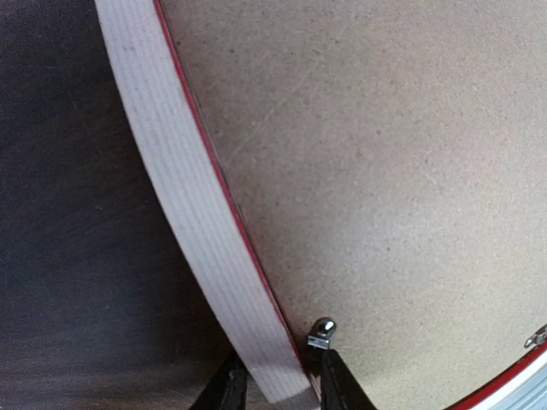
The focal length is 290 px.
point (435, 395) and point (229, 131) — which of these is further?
point (435, 395)

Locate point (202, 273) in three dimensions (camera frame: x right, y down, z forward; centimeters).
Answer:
(-2.0, 1.5, 6.9)

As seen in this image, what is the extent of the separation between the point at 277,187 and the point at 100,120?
0.06 meters

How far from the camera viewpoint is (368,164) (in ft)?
0.26

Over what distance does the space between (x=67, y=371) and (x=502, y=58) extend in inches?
8.92

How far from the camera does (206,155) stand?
0.06 metres

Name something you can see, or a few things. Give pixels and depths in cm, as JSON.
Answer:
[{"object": "pale rail", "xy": [192, 213], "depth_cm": 6.6}, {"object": "board", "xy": [392, 171], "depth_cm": 8.0}]

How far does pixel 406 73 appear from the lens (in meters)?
0.07

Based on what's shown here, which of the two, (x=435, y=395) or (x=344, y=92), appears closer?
(x=344, y=92)

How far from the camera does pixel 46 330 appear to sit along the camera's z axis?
0.09 m

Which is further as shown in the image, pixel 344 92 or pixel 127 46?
pixel 344 92

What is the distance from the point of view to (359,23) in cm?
7.0

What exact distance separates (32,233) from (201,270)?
76 mm

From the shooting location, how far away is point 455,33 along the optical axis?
0.07 metres

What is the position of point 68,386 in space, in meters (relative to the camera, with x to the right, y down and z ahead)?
(-0.104, 0.084, 0.097)

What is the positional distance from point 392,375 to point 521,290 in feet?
0.24

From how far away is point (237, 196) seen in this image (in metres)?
0.08

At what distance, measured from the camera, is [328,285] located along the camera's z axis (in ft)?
0.28
